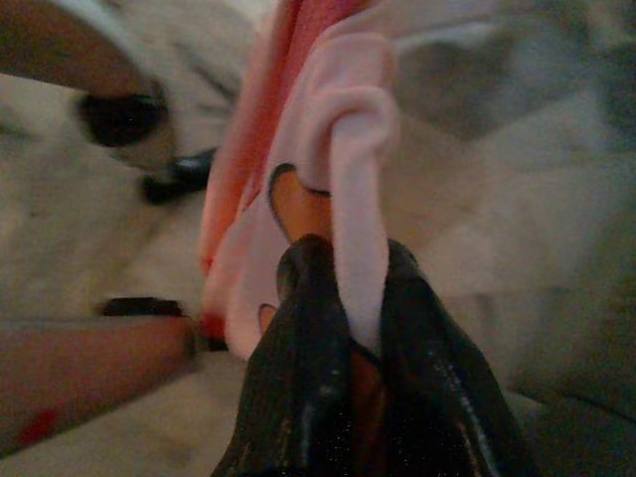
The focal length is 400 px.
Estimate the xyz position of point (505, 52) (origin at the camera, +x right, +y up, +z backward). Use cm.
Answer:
(40.8, 38.8, -85.0)

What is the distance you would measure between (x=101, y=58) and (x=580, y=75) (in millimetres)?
927

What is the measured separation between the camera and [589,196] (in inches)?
31.73

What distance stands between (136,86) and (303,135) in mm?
344

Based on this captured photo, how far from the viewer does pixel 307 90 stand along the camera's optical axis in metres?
0.093

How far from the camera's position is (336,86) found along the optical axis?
0.082m

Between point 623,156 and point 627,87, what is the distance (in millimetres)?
153

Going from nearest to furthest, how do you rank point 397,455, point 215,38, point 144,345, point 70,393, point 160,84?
point 397,455 < point 70,393 < point 144,345 < point 160,84 < point 215,38

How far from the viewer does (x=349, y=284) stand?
0.067 meters

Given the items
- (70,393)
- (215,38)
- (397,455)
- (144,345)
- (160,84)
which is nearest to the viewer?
(397,455)

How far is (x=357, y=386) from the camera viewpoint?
0.062 meters

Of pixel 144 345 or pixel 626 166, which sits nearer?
pixel 144 345

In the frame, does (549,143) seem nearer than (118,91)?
No

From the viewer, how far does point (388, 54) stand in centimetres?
8.6

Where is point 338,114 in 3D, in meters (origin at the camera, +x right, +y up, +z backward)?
(0.004, 0.023, -0.077)

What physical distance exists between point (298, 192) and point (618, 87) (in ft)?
3.385

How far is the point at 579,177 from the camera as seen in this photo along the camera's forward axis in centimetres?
81.1

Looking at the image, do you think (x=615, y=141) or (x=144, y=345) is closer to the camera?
(x=144, y=345)

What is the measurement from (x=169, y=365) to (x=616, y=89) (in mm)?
1005

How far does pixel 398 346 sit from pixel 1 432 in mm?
224

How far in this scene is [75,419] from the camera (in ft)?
0.762

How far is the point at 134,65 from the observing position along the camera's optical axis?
349 mm

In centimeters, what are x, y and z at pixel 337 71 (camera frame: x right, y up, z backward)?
(0.5, 3.4, -8.5)
